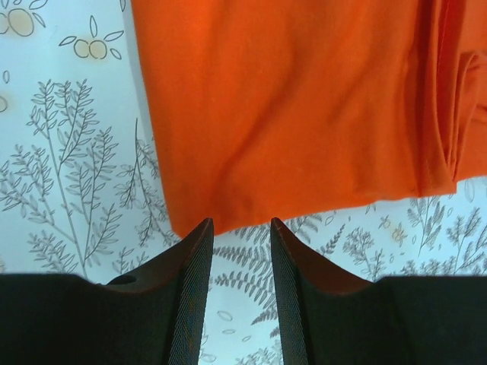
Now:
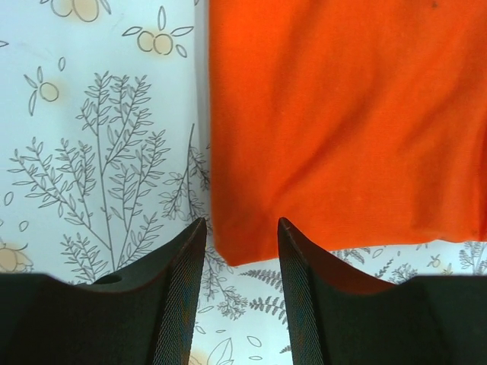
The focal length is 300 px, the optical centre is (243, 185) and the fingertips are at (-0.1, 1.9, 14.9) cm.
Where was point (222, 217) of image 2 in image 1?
[174, 201]
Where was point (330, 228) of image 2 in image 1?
[276, 200]
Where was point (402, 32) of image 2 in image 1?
[311, 14]
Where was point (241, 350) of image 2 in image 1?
[214, 325]
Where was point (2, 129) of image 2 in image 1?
out of view
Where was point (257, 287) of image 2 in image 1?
[219, 263]
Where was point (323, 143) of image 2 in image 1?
[256, 123]
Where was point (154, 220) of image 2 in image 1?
[113, 211]
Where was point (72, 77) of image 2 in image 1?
[18, 87]
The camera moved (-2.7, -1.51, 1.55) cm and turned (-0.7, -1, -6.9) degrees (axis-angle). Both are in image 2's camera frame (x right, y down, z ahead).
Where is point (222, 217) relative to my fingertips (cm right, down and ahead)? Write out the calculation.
Match in image 1: (174, 201)
Lens distortion: small
Without the rotation = (174, 201) rotated by (0.7, 1, 6.9) degrees = (178, 189)
Parallax in x = 178 - 222 = -44 px
Pixels from centre = 178 - 243 = -65 px
Depth = (focal length · move right - pixels from centre · move ahead) / parallax = (300 · (-2.7) - (-65) · 1.55) / (-44) = (-810 - (-100.75)) / (-44) = -709.25 / (-44) = 16.1 cm
Right of the camera = (x - centre x) · depth / focal length = (222 - 243) · 16.1 / 300 = -1.1 cm
Down from the camera = (y - centre y) · depth / focal length = (217 - 185) · 16.1 / 300 = 1.7 cm
Offset = (right, down, depth) - fingertips = (-1.1, 1.7, 16.1) - (-0.1, 1.9, 14.9) = (-1.0, -0.2, 1.2) cm
Is that point where the fingertips would close? maybe
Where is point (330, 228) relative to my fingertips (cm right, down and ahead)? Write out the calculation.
Match in image 1: (276, 200)
Lens distortion: small
Without the rotation = (276, 200) rotated by (0.7, 1, 6.9) degrees = (279, 201)
Parallax in x = 279 - 330 = -51 px
Pixels from centre = 279 - 243 = 36 px
Depth = (focal length · move right - pixels from centre · move ahead) / parallax = (300 · (-2.7) - 36 · 1.55) / (-51) = (-810 - 55.8) / (-51) = -865.8 / (-51) = 17.0 cm
Right of the camera = (x - centre x) · depth / focal length = (330 - 243) · 17.0 / 300 = 4.9 cm
Down from the camera = (y - centre y) · depth / focal length = (228 - 185) · 17.0 / 300 = 2.4 cm
Offset = (right, down, depth) - fingertips = (4.9, 2.4, 17.0) - (-0.1, 1.9, 14.9) = (5.0, 0.5, 2.1) cm
Is that point where the fingertips would close? no
